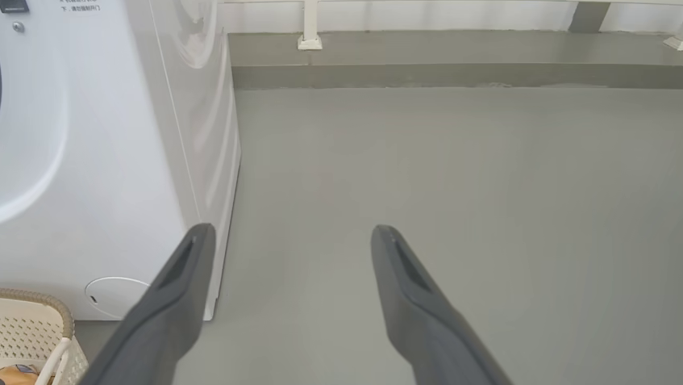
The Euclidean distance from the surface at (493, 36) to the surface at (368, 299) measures 41.1 inches.
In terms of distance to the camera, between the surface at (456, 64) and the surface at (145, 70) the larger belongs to the surface at (456, 64).
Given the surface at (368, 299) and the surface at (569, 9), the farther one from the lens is the surface at (569, 9).
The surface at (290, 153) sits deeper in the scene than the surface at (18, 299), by 19.1 inches.
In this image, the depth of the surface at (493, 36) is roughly 52.3 inches.
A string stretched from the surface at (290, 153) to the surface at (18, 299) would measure 23.7 inches.
